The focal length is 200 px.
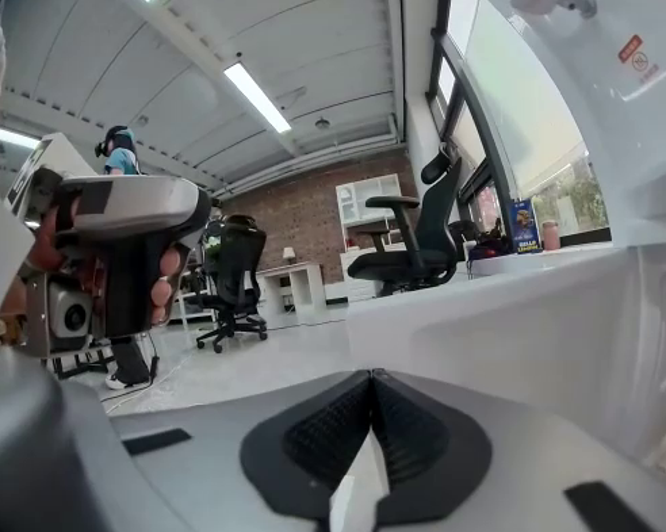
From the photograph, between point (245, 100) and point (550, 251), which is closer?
point (550, 251)

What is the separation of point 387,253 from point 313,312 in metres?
2.250

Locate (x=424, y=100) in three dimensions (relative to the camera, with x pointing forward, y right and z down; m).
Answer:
(2.006, 1.063, -2.113)

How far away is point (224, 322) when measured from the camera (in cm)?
188.3

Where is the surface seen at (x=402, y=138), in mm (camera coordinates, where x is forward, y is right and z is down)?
(2979, 1098, -2155)

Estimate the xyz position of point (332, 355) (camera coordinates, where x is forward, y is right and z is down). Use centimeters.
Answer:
(112.8, -1.4, 51.4)

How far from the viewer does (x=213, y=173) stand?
3801 mm

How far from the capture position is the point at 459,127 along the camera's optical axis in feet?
5.286

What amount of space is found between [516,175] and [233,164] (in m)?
4.336

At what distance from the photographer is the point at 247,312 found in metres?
1.875

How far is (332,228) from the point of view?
3.500m

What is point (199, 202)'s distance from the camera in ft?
0.348

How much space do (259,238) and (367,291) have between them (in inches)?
59.49

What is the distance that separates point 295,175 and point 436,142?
2.602 meters

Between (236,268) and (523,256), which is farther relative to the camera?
(236,268)

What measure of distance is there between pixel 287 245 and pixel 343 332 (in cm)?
255.9

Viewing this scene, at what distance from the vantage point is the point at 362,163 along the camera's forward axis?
3.316m

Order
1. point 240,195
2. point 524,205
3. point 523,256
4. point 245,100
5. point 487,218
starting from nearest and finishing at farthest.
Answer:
point 523,256, point 524,205, point 487,218, point 245,100, point 240,195

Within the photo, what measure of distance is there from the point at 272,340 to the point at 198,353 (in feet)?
2.128

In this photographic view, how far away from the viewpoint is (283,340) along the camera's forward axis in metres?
1.661

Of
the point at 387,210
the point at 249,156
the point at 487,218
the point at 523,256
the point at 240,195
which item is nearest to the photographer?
the point at 523,256

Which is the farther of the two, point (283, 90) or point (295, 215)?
point (295, 215)

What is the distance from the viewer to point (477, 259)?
1.175m
